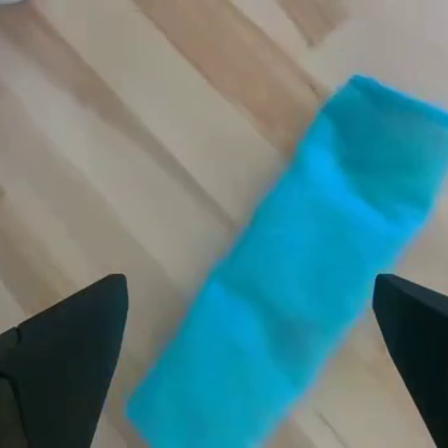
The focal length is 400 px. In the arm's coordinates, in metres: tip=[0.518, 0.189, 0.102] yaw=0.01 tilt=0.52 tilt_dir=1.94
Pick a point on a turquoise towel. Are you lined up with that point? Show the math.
Turquoise towel: at (308, 260)
Where the gripper would land: (286, 286)
Offset right in the picture ≈ 0.011 m
Offset up in the picture ≈ 0.013 m
Picture right, in the arm's axes = (cos(yaw), sin(yaw)) = (cos(0.01), sin(0.01)) = (1.000, 0.010)
Picture up, in the arm's axes = (-sin(yaw), cos(yaw)) = (-0.010, 1.000)
Move = offset right · picture right + offset up · picture up = 0.011 · (1.000, 0.010) + 0.013 · (-0.010, 1.000) = (0.011, 0.013) m
New position = tip + move = (0.518, 0.189) + (0.011, 0.013) = (0.529, 0.202) m
Distance to move = √(0.011² + 0.013²) = 0.017 m
Lined up (within 0.02 m)? 0.017 < 0.02, so yes
